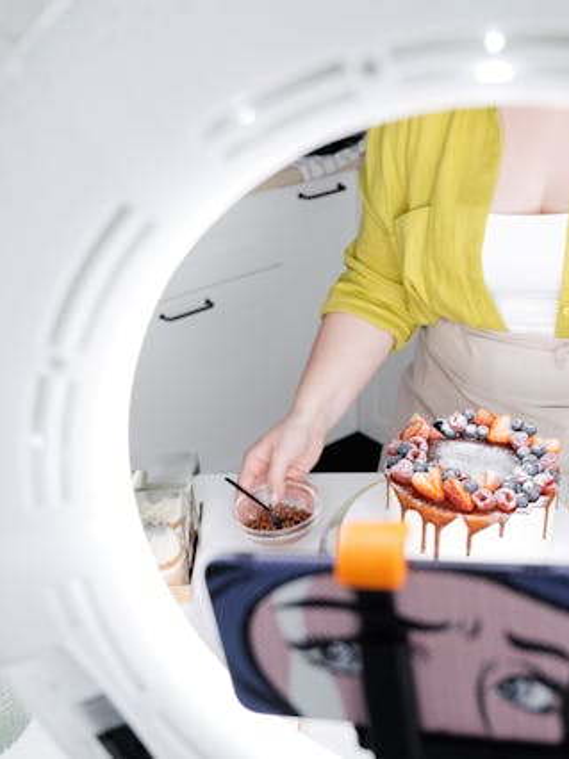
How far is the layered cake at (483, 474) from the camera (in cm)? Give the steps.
Endpoints: (384, 474), (559, 474)
Real size: about 18.5 cm
Apparent size = 559 - 384 = 175 px
Focal length: about 990 px
Distance = focal length * real size / apparent size = 990 * 18.5 / 175 = 104.7 cm
